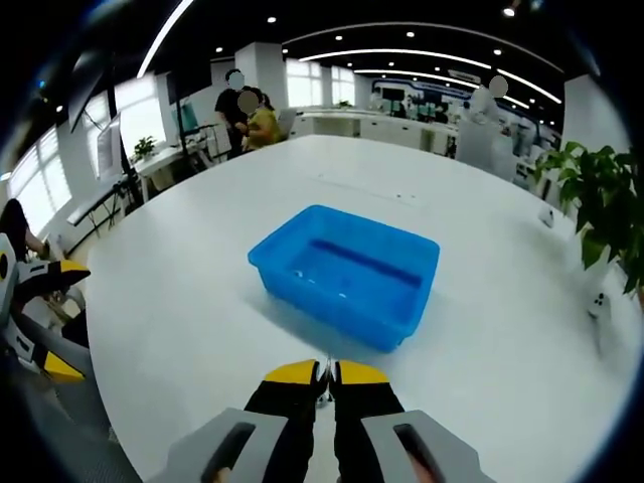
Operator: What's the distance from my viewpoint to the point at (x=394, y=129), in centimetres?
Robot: 206.0 cm
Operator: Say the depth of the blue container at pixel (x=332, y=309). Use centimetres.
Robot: 17.5 cm
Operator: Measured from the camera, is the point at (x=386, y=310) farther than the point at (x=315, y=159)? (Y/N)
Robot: N
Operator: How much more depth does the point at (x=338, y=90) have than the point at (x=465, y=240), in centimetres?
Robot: 436.4 cm
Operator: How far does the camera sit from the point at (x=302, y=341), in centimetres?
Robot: 18.8 cm
